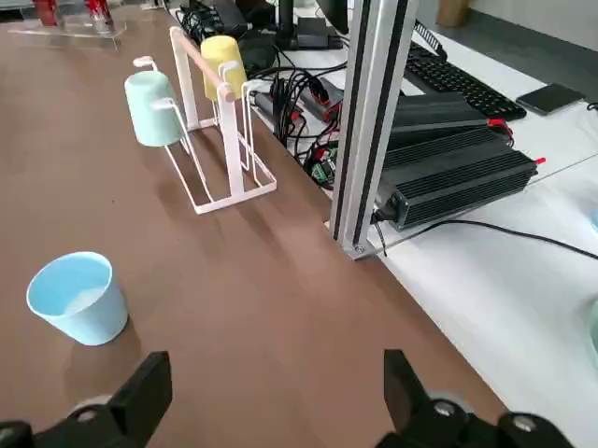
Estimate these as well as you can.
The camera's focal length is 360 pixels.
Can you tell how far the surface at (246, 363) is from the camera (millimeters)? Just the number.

382

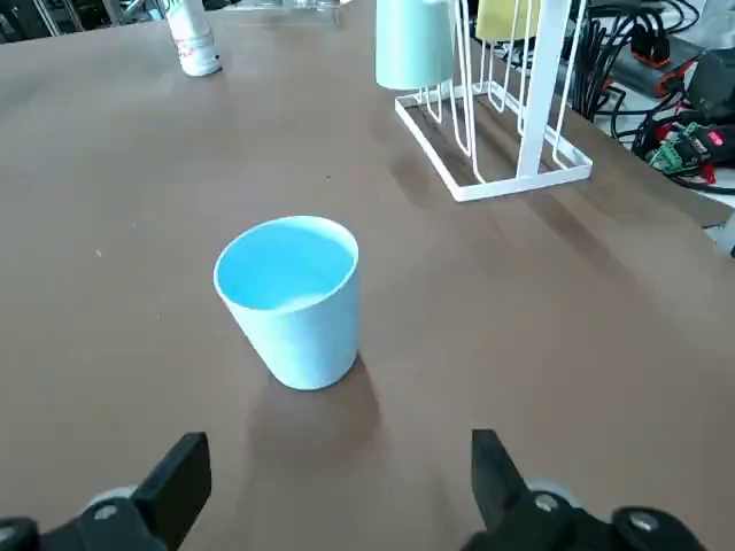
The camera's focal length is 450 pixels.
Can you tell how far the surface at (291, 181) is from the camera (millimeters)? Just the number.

457

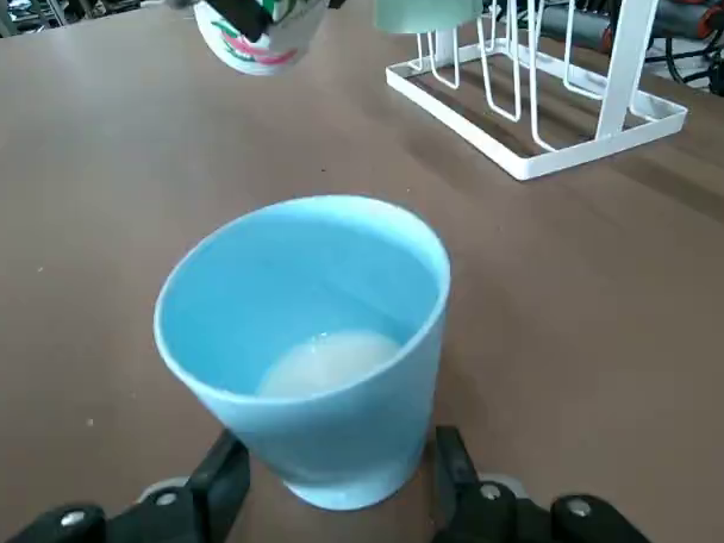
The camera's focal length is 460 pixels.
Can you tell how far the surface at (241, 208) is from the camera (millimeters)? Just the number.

315

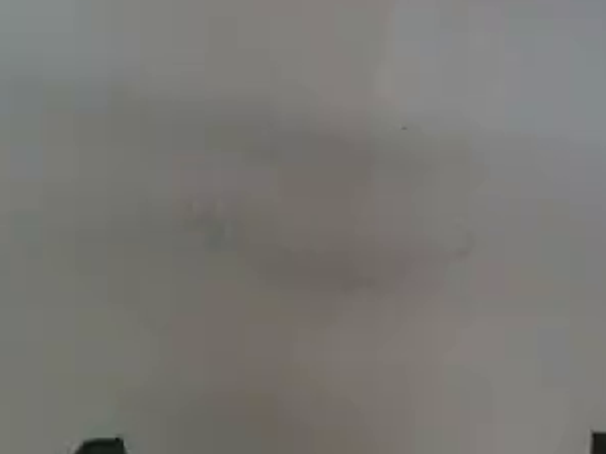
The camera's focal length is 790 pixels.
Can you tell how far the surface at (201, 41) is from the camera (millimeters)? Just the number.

570

